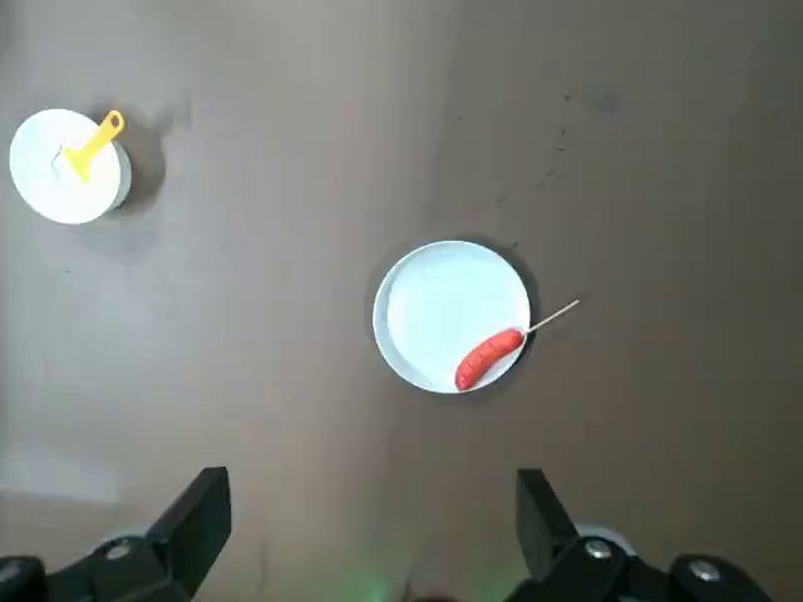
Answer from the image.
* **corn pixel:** not in frame
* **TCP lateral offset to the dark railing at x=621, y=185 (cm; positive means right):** not in view
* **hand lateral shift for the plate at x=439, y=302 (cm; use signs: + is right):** 5.0
